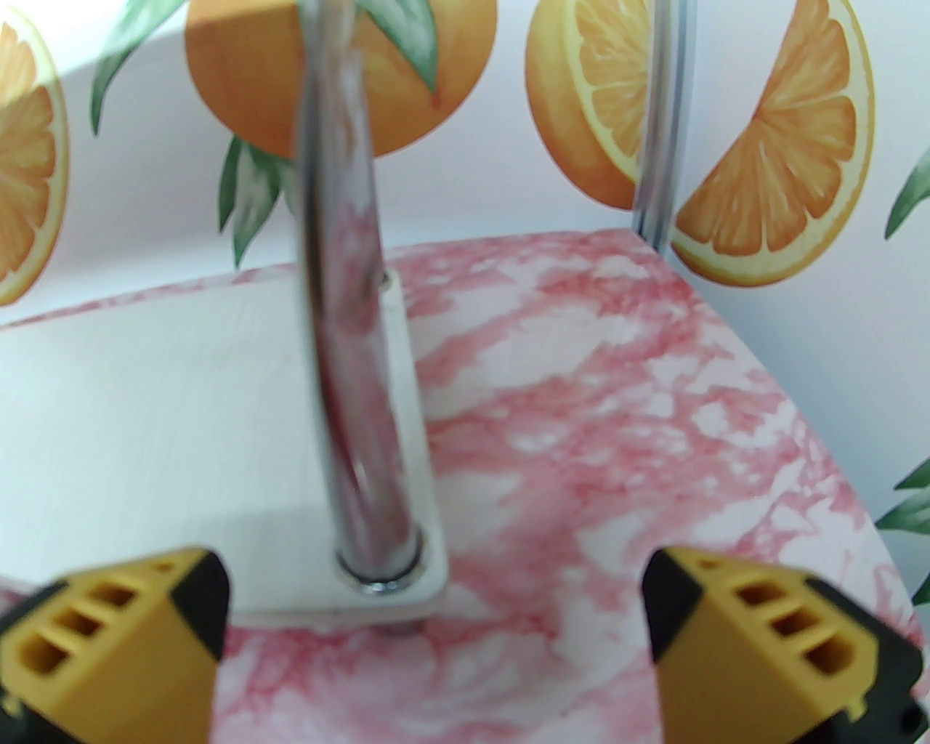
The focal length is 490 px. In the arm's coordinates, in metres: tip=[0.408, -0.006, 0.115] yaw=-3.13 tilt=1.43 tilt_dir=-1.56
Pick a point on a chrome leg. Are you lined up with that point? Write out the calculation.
Chrome leg: at (356, 407)
Spot straight below the gripper: (448, 700)
Offset right in the picture ~ -0.017 m
Offset up in the picture ~ 0.022 m
Picture right, in the arm's axes = (cos(yaw), sin(yaw)) = (cos(-3.13), sin(-3.13)) = (-1.000, -0.012)
Picture up, in the arm's axes = (-sin(yaw), cos(yaw)) = (0.012, -1.000)
Move = offset right * picture right + offset up * picture up = -0.017 * (-1.000, -0.012) + 0.022 * (0.012, -1.000) = (0.017, -0.022) m
Goal = tip + move = (0.408, -0.006) + (0.017, -0.022) = (0.425, -0.028) m
Length of the move = sqrt(0.017**2 + (-0.022)**2) = 0.028 m
Lined up (within 0.02 m)? 0.028 >= 0.02, so no
